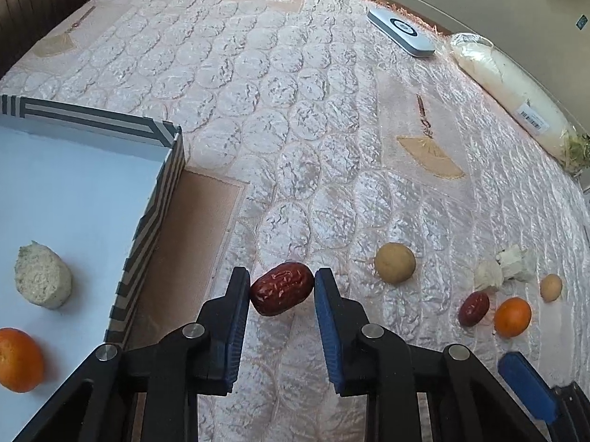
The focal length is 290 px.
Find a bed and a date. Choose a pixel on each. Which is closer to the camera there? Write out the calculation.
Bed: pixel (284, 137), depth ~ 19.6 cm
Date: pixel (282, 287), depth ~ 11.2 cm
Compare the depths: 11.2 < 19.6
Answer: date
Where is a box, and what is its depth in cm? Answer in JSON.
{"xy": [152, 203], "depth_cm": 12.2}
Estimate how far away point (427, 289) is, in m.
0.171
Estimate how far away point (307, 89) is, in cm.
22.4
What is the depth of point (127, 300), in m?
0.109
